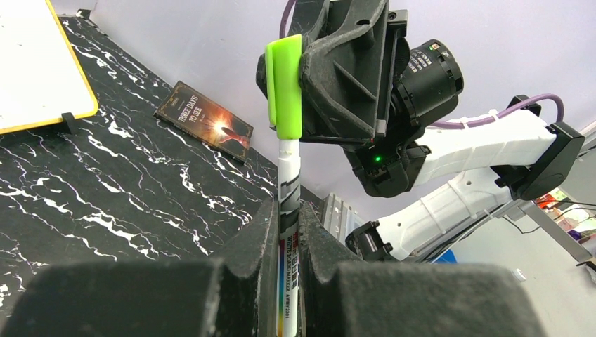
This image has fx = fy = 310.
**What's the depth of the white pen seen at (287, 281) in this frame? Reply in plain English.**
The white pen seen at (287, 281) sits 4.9 inches from the camera.

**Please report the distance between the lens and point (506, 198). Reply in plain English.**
From the lens, point (506, 198) is about 16.9 inches away.

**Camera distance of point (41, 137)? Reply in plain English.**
The distance from the camera to point (41, 137) is 16.3 inches.

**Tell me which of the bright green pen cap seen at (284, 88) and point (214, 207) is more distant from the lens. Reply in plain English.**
Out of the bright green pen cap seen at (284, 88) and point (214, 207), the one further from the camera is point (214, 207).

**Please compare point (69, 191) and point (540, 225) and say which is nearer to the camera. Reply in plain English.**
Measured from the camera, the closer of point (69, 191) and point (540, 225) is point (69, 191).

